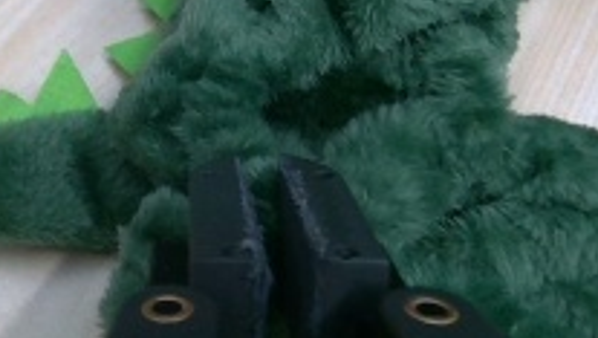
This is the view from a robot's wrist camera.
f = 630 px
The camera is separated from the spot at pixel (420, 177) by 4.6 inches.
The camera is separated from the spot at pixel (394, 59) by 5.0 inches.
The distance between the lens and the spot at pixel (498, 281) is 4.3 inches.
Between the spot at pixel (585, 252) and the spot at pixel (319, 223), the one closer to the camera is the spot at pixel (319, 223).
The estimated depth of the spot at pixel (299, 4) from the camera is 5.1 inches.
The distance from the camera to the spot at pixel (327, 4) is 5.1 inches.
